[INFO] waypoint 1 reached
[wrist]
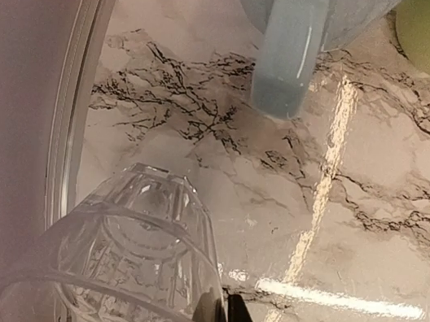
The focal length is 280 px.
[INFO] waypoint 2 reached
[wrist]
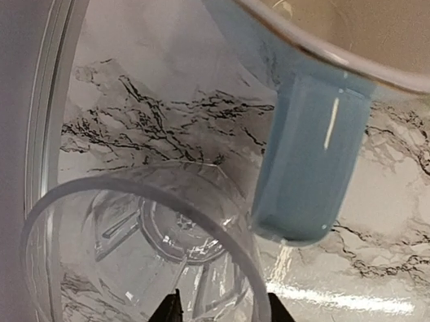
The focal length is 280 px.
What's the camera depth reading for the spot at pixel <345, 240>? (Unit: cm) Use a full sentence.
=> From the viewpoint of this photo, the spot at pixel <345, 240> is 14.6 centimeters away.
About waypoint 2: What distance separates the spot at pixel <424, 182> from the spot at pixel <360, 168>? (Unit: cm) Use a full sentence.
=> The distance separating the spot at pixel <424, 182> and the spot at pixel <360, 168> is roughly 4.6 centimeters.
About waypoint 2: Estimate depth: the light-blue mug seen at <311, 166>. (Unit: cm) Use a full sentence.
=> Measured from the camera, the light-blue mug seen at <311, 166> is 4.6 centimeters away.
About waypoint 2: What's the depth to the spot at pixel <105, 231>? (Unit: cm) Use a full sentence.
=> The spot at pixel <105, 231> lies at roughly 17.6 centimeters from the camera.
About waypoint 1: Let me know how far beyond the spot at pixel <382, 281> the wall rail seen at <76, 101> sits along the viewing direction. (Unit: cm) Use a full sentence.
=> The front-to-back separation from the spot at pixel <382, 281> back to the wall rail seen at <76, 101> is 3.7 centimeters.
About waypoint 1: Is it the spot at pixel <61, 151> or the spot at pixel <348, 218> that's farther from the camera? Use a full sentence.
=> Ranking the spot at pixel <61, 151> and the spot at pixel <348, 218> by depth, the farther comes out as the spot at pixel <61, 151>.
